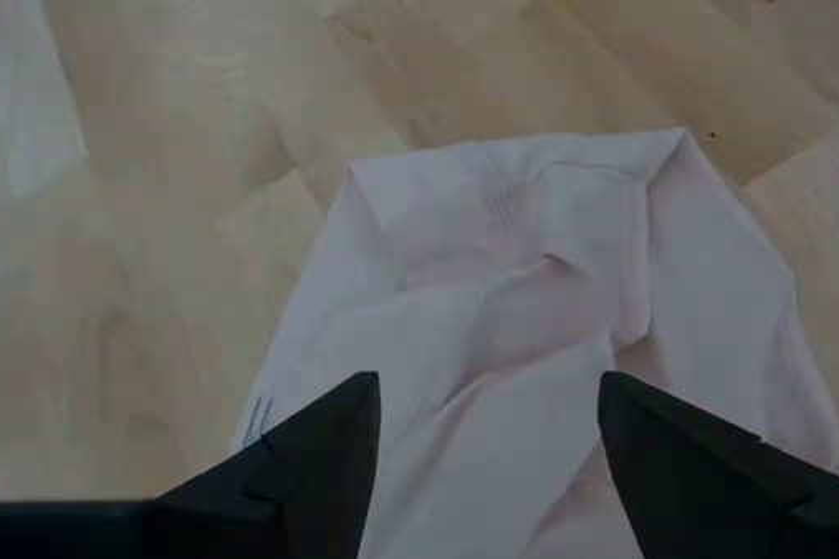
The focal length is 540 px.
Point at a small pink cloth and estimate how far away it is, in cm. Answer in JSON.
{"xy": [538, 262], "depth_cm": 18.6}
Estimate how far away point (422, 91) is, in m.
0.23
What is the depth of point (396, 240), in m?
0.20
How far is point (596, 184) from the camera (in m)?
0.19
